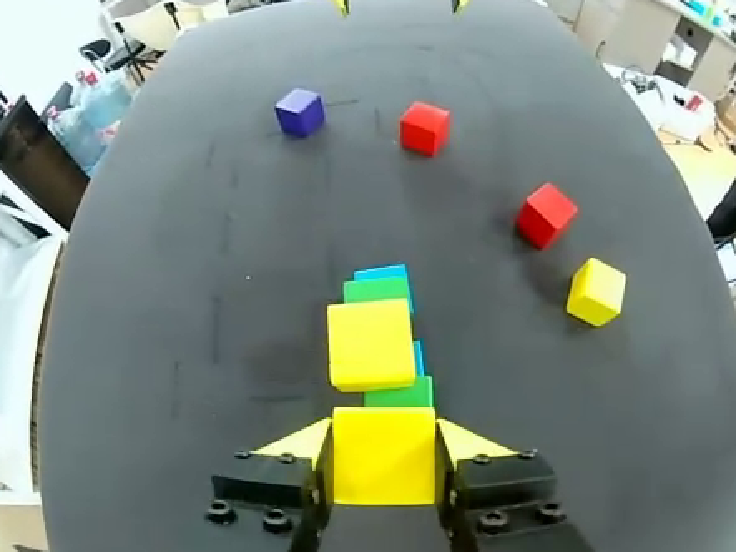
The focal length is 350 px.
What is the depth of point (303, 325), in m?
0.22
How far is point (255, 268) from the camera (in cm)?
24.2
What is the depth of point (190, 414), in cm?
20.1
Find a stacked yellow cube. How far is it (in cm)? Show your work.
Pixel: (371, 346)
Endpoints: (366, 301), (374, 390)
Apparent size = sqrt((374 - 366)^2 + (390 - 301)^2) = 89 px
Real size: about 3.4 cm
Depth = focal length * real size / apparent size = 350 * 3.4 / 89 = 13.4 cm
